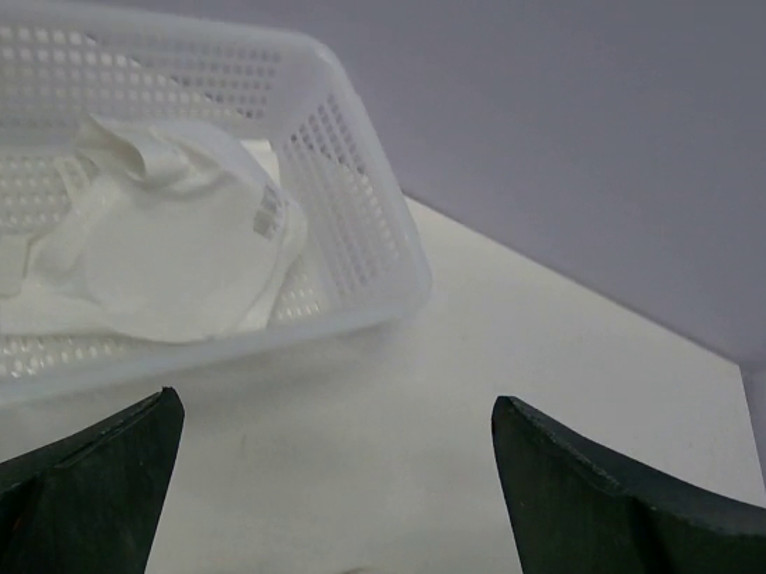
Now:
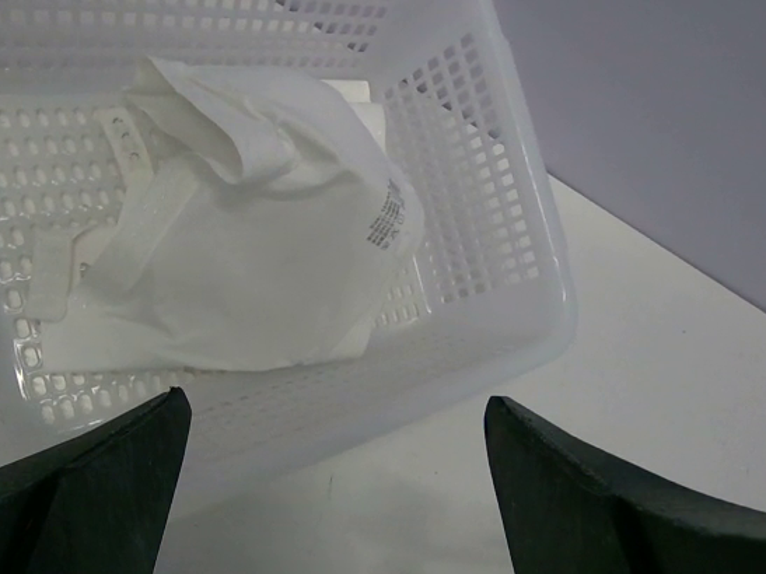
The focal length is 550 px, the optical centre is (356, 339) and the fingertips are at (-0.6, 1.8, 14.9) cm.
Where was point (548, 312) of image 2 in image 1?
[408, 282]
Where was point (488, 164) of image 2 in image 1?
[358, 190]
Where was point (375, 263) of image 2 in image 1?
[264, 251]
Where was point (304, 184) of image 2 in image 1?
[196, 184]
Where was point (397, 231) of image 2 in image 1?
[277, 225]
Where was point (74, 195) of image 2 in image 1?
[33, 214]
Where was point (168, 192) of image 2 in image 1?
[97, 197]
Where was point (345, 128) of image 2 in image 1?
[230, 150]
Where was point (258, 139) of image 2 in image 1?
[159, 151]
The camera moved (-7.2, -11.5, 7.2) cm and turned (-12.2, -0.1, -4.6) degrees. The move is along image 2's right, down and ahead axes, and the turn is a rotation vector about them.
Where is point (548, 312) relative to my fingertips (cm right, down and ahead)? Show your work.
Same point in image 1: (408, 282)
Lens distortion: small
Corrected for the turn = (408, 282) rotated by (12.2, 0.1, 4.6) degrees = (421, 164)
Disparity in y = 164 - 312 = -148 px
Pixels from centre = 164 - 339 = -175 px
Depth = (focal length * move down - pixels from centre * move ahead) / disparity = (550 * (-11.5) - (-175) * 7.2) / (-148) = (-6325 - (-1260)) / (-148) = -5065 / (-148) = 34.2 cm
Right of the camera = (x - centre x) * depth / focal length = (548 - 356) * 34.2 / 550 = 11.9 cm
Down from the camera = (y - centre y) * depth / focal length = (312 - 339) * 34.2 / 550 = -1.7 cm
Offset = (right, down, depth) - fingertips = (11.9, -1.7, 34.2) - (-0.6, 1.8, 14.9) = (12.5, -3.5, 19.3) cm
Between the fingers? no
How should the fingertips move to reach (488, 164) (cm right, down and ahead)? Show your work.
Same point in image 1: (358, 190)
Lens distortion: small
Corrected for the turn = (358, 190) rotated by (12.2, 0.1, 4.6) degrees = (377, 55)
Disparity in x = 377 - 488 = -111 px
Pixels from centre = 377 - 356 = 21 px
Depth = (focal length * move right - pixels from centre * move ahead) / disparity = (550 * (-7.2) - 21 * 7.2) / (-111) = (-3960 - 151.2) / (-111) = -4111.2 / (-111) = 37.0 cm
Right of the camera = (x - centre x) * depth / focal length = (488 - 356) * 37.0 / 550 = 8.9 cm
Down from the camera = (y - centre y) * depth / focal length = (164 - 339) * 37.0 / 550 = -11.8 cm
Offset = (right, down, depth) - fingertips = (8.9, -11.8, 37.0) - (-0.6, 1.8, 14.9) = (9.5, -13.6, 22.1) cm
Between the fingers? no
